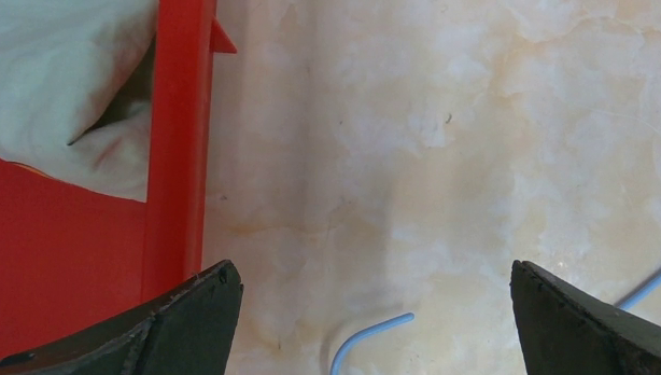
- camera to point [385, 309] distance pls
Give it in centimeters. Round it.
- Point [385, 309] sits about 23 centimeters away.
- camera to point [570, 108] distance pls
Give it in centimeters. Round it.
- Point [570, 108] sits about 22 centimeters away.
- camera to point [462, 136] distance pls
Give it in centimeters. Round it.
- Point [462, 136] sits about 23 centimeters away.
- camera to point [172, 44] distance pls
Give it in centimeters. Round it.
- Point [172, 44] sits about 16 centimeters away.
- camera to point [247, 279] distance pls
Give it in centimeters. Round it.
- Point [247, 279] sits about 23 centimeters away.
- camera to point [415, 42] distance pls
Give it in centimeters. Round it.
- Point [415, 42] sits about 23 centimeters away.
